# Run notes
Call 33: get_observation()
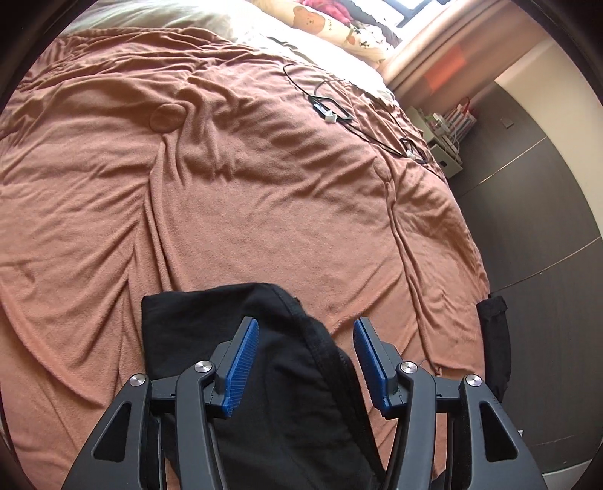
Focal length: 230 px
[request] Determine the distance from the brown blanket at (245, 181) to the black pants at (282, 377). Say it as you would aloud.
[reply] twenty-three centimetres
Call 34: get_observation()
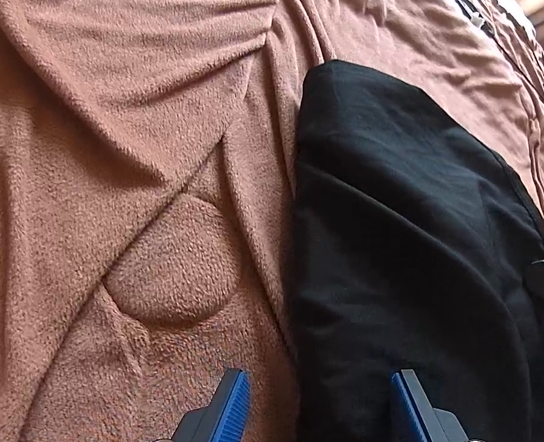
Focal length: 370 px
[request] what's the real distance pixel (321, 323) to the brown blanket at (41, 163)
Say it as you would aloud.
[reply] twelve centimetres
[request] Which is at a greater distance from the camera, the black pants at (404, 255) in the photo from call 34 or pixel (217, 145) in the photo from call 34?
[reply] pixel (217, 145) in the photo from call 34
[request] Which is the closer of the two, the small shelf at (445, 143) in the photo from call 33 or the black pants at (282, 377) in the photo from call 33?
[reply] the black pants
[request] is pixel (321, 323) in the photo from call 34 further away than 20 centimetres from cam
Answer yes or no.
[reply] no
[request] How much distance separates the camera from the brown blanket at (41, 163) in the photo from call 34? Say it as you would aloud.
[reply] twelve centimetres
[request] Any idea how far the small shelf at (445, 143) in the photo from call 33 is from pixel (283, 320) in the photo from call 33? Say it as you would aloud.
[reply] one hundred fifty-three centimetres
